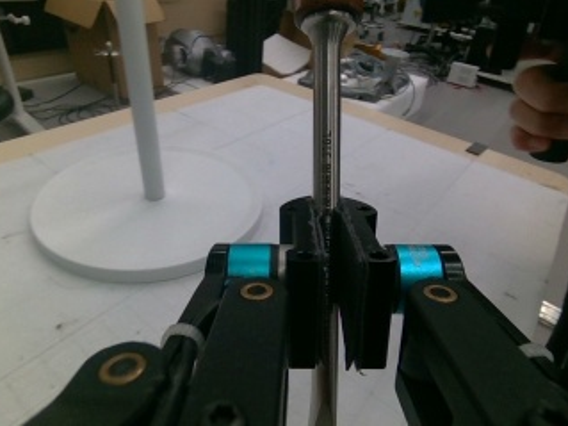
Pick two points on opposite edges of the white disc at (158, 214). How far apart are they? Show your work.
Physical size ≈ 19.6 cm
Endpoints: (31, 214), (259, 214)
Size in the image = 259 - 31 = 228 px
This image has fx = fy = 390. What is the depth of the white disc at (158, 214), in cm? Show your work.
Depth = focal length · physical size / size in the image = 390 · 19.6 / 228 = 33.5 cm
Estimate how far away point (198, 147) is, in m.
0.480
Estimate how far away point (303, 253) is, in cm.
8.0
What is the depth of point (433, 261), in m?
0.081
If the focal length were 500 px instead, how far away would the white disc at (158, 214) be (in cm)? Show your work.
Depth = focal length · physical size / size in the image = 500 · 19.6 / 228 = 43.0 cm
